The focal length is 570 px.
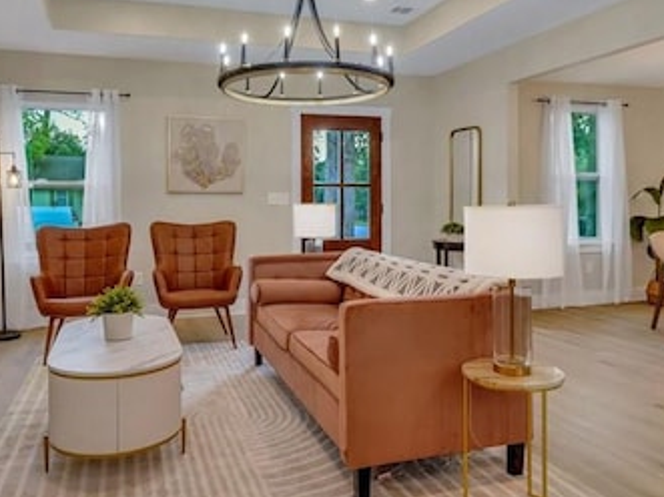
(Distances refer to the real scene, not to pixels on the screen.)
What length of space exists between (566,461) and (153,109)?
448 cm

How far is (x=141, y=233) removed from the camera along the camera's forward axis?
5.41 m

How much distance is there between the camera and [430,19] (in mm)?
4868

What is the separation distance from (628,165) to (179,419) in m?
5.93

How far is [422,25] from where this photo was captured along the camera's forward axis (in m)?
5.00

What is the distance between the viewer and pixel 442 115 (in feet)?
20.5

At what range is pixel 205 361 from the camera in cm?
412

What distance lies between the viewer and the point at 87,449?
7.70ft

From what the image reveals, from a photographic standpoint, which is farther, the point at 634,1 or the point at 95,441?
the point at 634,1

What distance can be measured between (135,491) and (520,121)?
201 inches

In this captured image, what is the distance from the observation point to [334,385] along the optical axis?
2.37m

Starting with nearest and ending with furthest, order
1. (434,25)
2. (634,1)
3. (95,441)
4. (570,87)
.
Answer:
(95,441) → (634,1) → (434,25) → (570,87)

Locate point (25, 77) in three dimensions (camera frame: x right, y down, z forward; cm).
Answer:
(-280, -157, 492)

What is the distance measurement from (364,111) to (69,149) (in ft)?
9.93

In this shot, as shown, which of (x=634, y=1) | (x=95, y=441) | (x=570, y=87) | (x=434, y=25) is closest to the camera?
(x=95, y=441)

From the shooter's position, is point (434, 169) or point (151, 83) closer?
point (151, 83)

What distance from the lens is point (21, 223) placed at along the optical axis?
4.90 meters

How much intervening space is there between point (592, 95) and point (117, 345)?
573 cm

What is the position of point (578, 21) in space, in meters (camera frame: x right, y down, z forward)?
(1.89, -1.77, 4.31)

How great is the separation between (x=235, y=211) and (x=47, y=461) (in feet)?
11.5

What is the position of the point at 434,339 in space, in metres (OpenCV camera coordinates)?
(0.39, 0.34, 2.27)

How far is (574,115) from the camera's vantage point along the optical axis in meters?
6.28

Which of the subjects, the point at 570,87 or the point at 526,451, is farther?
the point at 570,87
